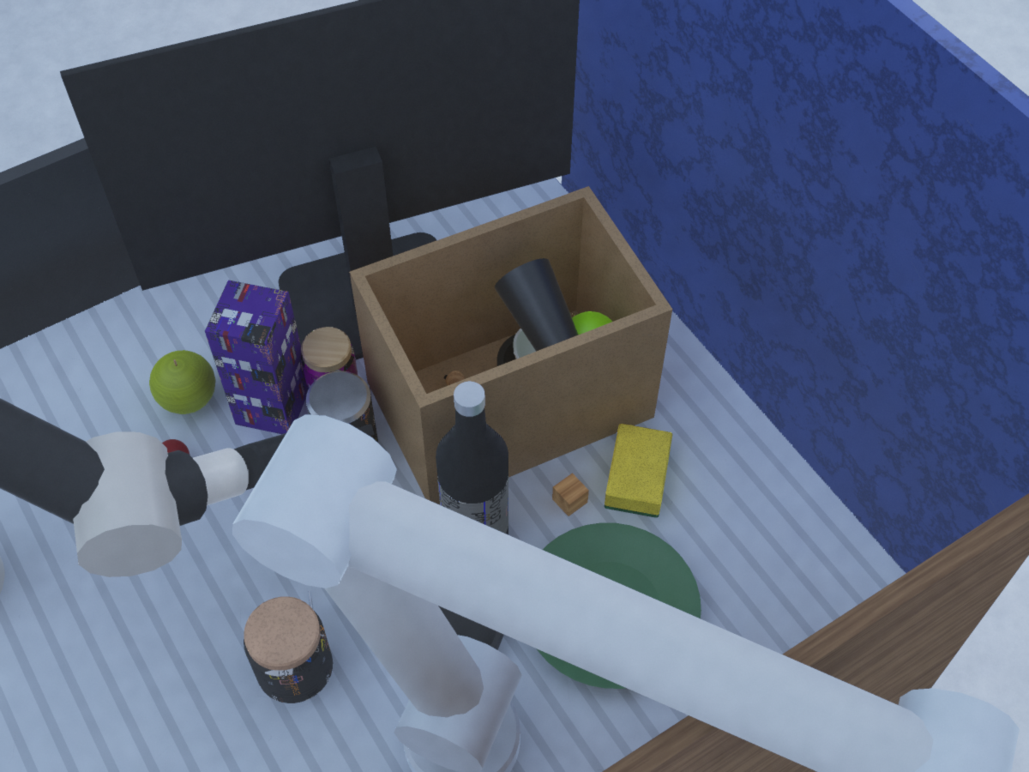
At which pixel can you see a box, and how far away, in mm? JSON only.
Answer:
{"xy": [258, 356], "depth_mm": 1454}

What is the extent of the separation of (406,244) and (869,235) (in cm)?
61.7

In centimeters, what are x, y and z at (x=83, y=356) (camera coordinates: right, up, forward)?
(-54.8, 3.8, 165.5)

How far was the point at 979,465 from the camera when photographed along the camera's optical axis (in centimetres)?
147.2

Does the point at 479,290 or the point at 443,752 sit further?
the point at 479,290

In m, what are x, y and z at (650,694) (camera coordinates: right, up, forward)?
(0.105, -0.238, 1.004)

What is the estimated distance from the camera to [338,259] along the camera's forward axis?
1732mm

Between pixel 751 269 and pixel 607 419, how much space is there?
1.045 ft

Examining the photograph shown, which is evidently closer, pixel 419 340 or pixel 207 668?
pixel 207 668

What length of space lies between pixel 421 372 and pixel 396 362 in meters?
0.256

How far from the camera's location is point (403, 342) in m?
1.579

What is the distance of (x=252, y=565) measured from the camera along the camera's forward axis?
1.493m

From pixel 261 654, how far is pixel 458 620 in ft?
0.768

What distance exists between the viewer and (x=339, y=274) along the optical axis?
1.717 m

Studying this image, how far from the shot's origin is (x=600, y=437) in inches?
62.39

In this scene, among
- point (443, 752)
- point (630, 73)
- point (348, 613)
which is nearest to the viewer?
point (348, 613)

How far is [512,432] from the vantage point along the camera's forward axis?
147.8 cm

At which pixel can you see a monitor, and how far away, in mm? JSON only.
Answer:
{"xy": [326, 135], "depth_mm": 1438}

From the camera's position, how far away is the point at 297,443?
1014mm
